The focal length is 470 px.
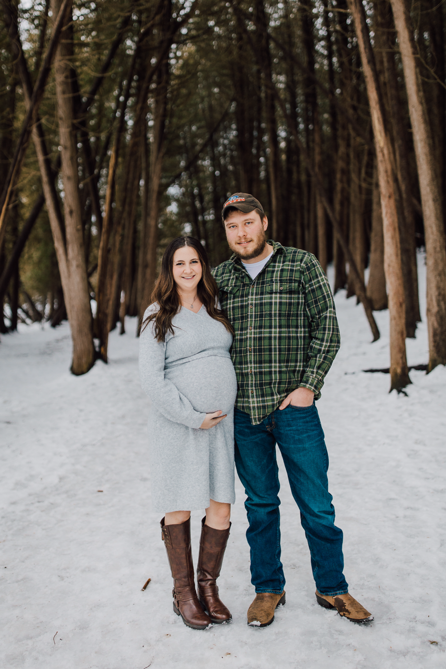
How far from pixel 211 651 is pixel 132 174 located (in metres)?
10.0

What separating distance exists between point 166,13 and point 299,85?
10018mm

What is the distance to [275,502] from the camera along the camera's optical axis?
2.46 m

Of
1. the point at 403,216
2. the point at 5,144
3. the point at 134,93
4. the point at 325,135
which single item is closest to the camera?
the point at 403,216

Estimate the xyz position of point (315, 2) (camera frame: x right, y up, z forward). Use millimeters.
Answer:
(2226, 8009, 11312)

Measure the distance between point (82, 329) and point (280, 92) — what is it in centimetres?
1318

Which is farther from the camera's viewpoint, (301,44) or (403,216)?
(301,44)

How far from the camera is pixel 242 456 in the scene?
8.04 ft

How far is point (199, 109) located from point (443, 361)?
17.5 meters

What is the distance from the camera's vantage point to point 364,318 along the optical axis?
11.5m

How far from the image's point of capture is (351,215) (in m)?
13.9

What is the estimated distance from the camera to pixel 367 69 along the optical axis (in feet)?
18.0

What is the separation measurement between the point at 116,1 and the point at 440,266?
7153 mm

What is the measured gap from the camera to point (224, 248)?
73.7ft

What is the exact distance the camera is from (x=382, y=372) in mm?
7250

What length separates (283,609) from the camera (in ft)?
7.97

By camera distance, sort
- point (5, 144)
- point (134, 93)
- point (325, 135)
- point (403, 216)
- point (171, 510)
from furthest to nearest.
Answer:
point (325, 135) > point (5, 144) > point (134, 93) > point (403, 216) > point (171, 510)

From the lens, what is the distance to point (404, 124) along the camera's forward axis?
7.95 metres

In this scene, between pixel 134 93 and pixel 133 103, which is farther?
pixel 133 103

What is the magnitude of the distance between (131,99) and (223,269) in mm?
15414

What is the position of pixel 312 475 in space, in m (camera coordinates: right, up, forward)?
(0.44, -0.69, 2.30)

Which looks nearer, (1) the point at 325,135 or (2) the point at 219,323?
(2) the point at 219,323

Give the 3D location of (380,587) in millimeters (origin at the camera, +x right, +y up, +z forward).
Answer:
(855, -1377, 2551)
